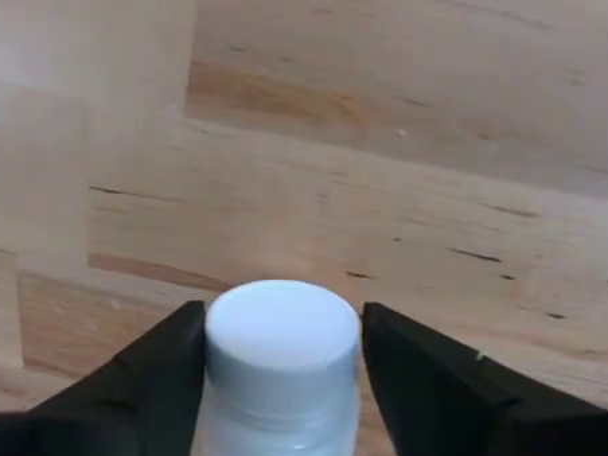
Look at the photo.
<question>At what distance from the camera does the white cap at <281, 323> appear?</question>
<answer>Its depth is about 9.8 centimeters.</answer>
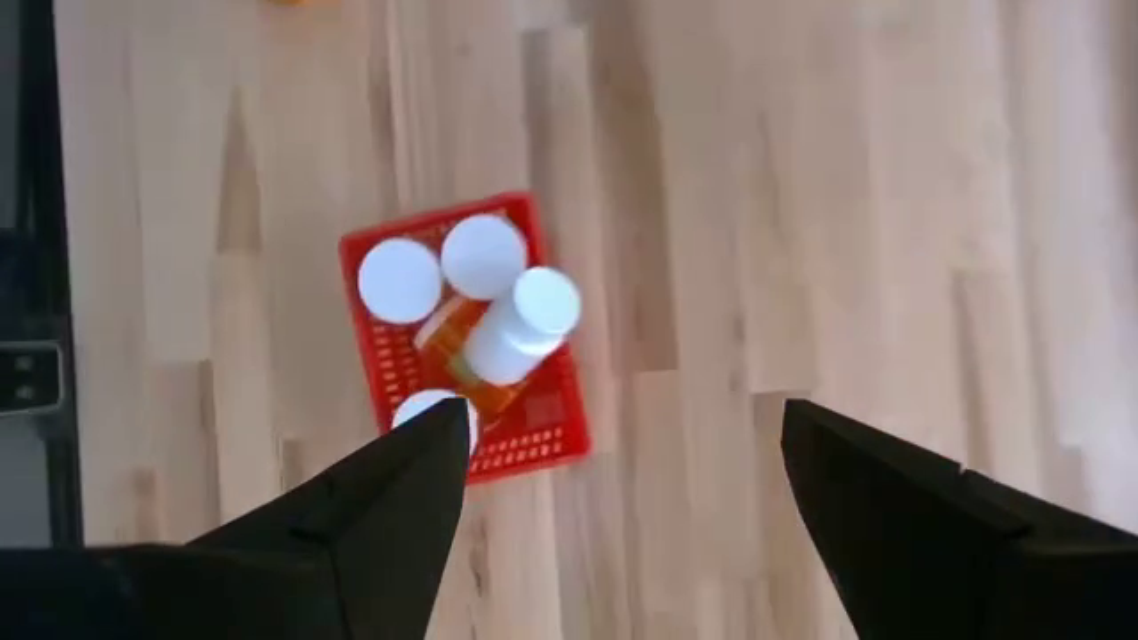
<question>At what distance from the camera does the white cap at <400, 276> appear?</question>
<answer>Its depth is about 30.8 centimeters.</answer>
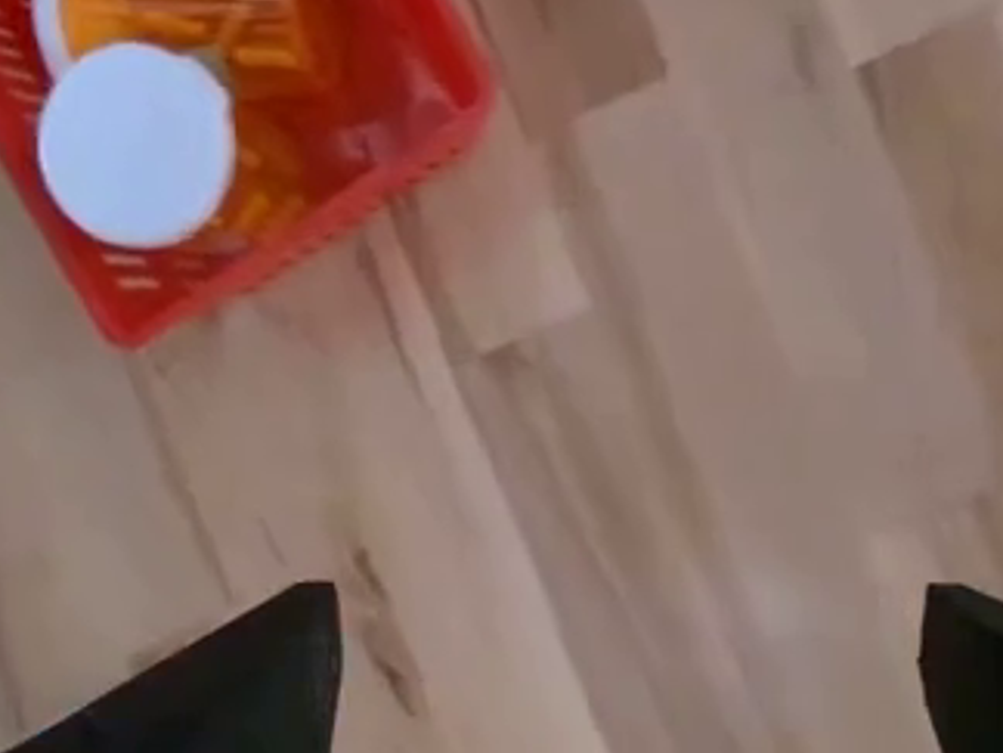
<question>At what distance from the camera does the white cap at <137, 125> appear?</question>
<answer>Its depth is about 22.7 centimeters.</answer>
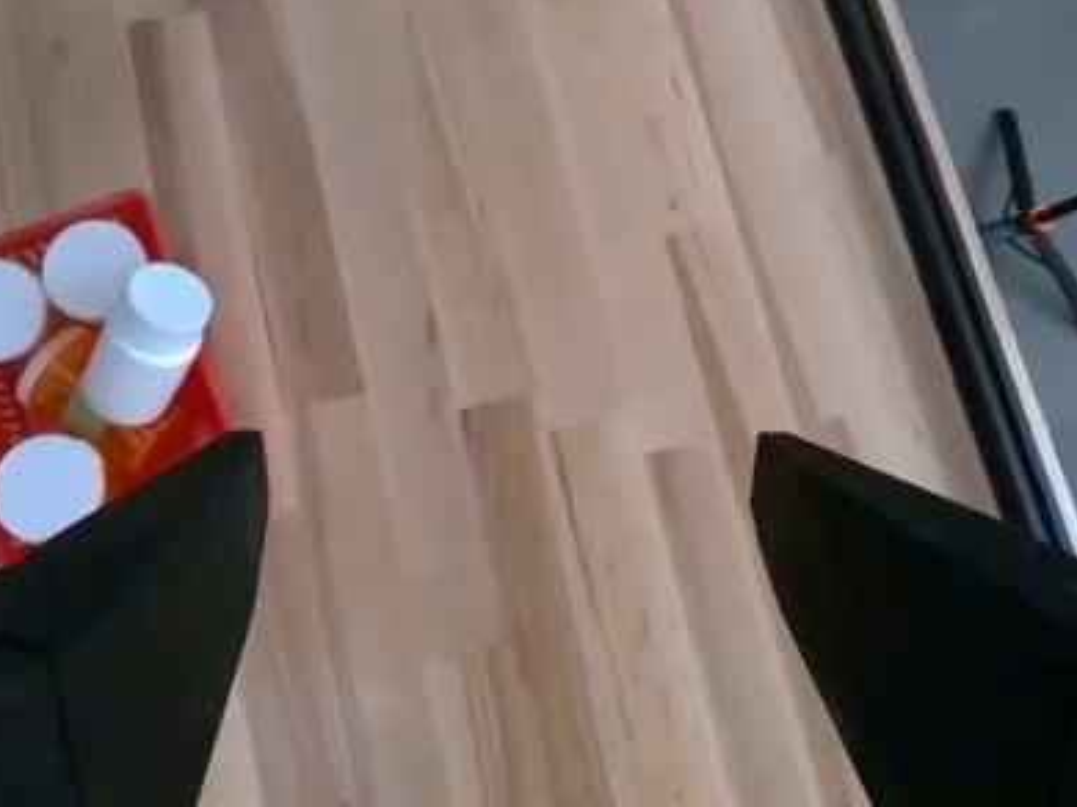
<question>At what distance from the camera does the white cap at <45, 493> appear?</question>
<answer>Its depth is about 37.3 centimeters.</answer>
